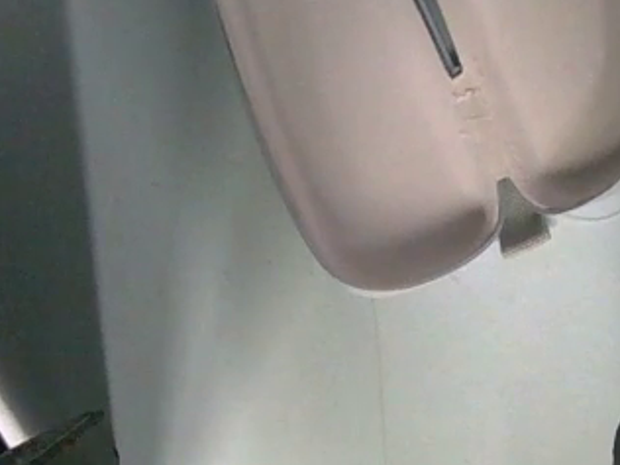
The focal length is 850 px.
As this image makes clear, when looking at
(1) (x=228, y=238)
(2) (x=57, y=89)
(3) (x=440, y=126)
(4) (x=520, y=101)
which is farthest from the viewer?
(2) (x=57, y=89)

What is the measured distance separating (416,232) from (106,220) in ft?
0.648

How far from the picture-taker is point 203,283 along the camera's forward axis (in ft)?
1.387

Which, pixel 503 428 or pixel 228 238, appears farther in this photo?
pixel 228 238

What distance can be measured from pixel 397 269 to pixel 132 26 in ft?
0.670

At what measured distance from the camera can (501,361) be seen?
0.322 meters

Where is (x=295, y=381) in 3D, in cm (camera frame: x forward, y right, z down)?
(38.8, -0.6, 6.9)

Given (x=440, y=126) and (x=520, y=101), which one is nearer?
(x=520, y=101)

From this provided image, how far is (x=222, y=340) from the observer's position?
0.415m

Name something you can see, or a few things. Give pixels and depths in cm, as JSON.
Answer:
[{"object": "pale oblong case", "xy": [428, 71], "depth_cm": 34.3}]

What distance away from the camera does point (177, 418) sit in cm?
43.4

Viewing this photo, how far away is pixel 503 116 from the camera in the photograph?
30.6 cm

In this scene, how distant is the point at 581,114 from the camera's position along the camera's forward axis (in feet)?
0.915

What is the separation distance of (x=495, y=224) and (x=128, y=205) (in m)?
0.213

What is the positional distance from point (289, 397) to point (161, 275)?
0.324 feet

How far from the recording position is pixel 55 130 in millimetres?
489

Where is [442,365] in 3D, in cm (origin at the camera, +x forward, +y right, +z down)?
(33.9, 5.4, 5.5)

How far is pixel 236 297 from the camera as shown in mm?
410
